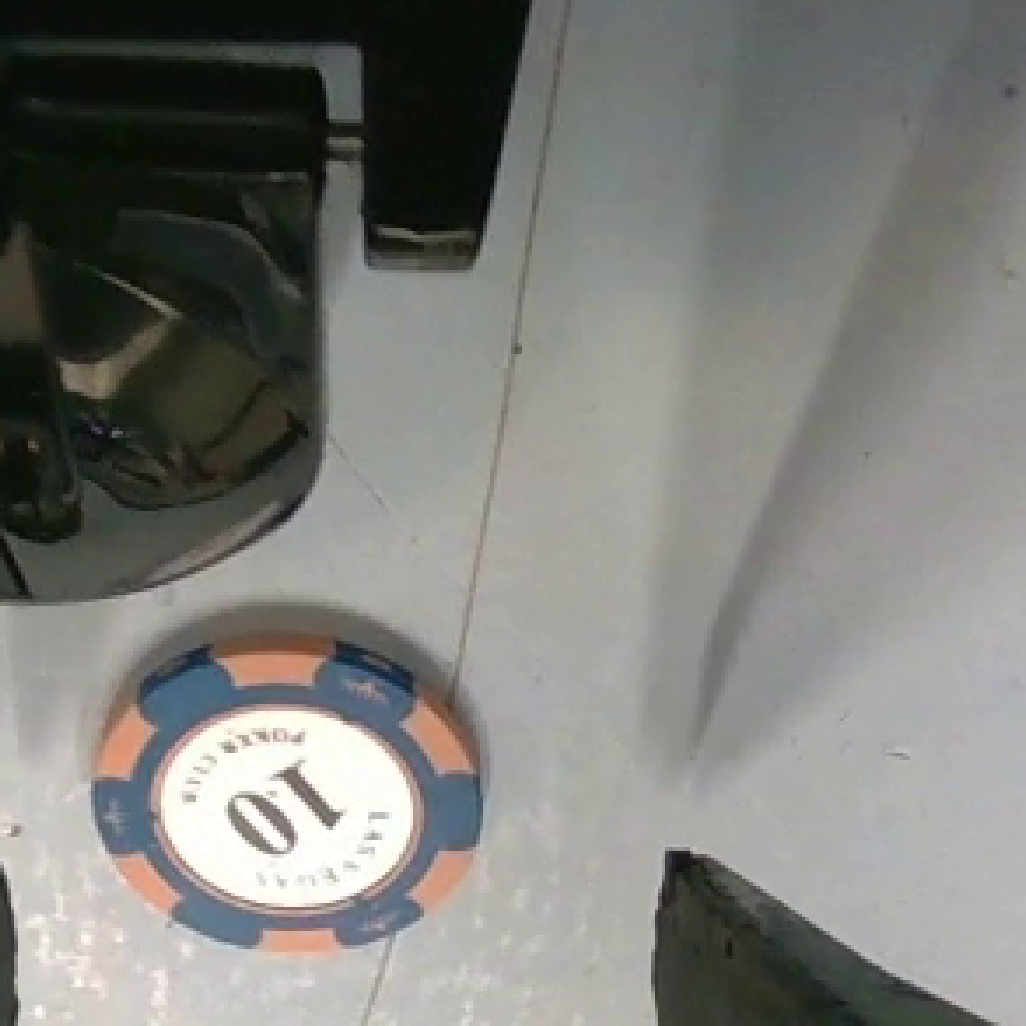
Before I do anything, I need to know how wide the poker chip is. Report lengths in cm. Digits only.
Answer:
4.1
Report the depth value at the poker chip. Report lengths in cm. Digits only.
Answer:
15.5
